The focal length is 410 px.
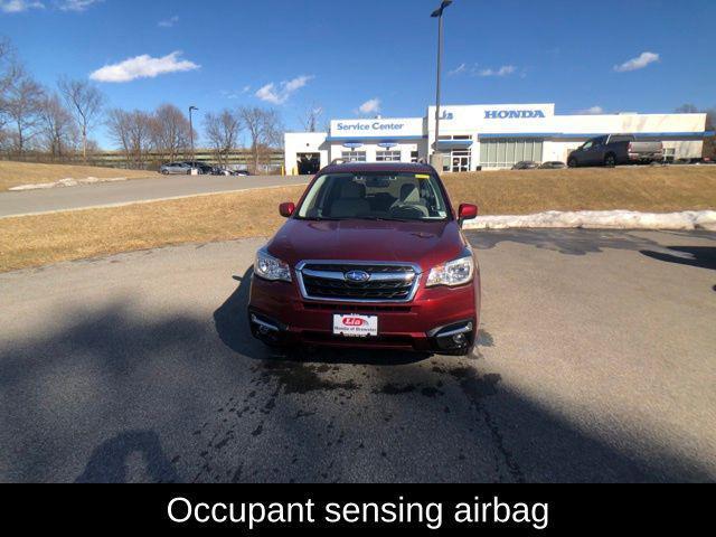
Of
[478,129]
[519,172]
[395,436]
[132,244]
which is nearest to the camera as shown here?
[395,436]

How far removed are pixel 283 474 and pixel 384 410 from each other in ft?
3.00

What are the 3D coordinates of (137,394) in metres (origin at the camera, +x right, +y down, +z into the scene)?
(-1.73, 0.98, 3.24)

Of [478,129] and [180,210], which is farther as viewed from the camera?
[478,129]

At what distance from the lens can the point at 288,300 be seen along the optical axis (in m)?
3.17

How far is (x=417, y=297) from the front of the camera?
10.0 feet

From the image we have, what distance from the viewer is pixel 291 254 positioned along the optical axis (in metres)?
3.34

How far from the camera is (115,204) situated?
13969 mm

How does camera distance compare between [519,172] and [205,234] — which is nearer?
[205,234]

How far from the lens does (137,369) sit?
12.0 ft

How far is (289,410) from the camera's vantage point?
3016 millimetres

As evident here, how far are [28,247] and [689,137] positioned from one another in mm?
61488

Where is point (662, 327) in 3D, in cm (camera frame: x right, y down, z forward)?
(342, 66, 465)

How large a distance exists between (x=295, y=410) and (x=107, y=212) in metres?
12.2

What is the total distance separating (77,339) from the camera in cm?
435

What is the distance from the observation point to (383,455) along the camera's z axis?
100 inches

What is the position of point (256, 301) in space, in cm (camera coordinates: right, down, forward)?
(-82, 27, 334)

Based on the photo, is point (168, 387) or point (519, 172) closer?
point (168, 387)

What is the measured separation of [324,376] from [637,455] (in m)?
2.22

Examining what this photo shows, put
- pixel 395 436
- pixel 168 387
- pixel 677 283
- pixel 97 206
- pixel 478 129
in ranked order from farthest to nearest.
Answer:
pixel 478 129, pixel 97 206, pixel 677 283, pixel 168 387, pixel 395 436

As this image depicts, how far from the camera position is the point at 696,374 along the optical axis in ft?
11.6

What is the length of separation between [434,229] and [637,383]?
2.09 meters

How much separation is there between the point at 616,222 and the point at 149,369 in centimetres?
1283
